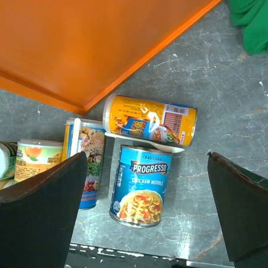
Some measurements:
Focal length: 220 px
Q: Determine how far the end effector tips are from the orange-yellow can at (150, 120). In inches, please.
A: 8 inches
